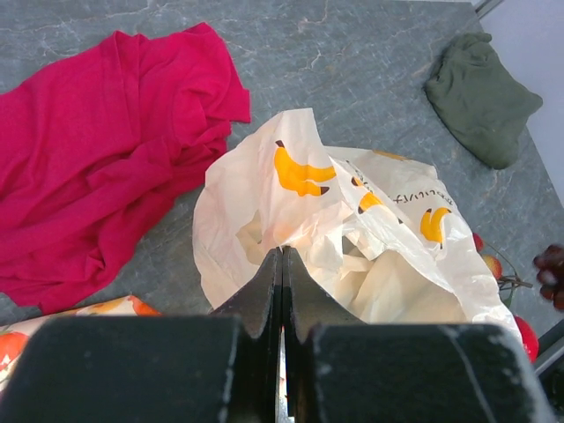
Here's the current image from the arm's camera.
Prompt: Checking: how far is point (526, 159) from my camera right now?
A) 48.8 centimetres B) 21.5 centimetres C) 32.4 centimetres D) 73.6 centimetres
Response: D

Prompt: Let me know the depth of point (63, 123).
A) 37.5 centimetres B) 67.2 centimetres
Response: A

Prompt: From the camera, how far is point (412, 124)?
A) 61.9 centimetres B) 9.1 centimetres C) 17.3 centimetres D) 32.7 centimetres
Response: A

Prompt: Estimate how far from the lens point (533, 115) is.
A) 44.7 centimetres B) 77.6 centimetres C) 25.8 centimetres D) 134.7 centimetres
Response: B

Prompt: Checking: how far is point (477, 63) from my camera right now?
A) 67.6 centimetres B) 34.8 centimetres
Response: A

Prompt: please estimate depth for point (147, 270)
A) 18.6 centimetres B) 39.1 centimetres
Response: B

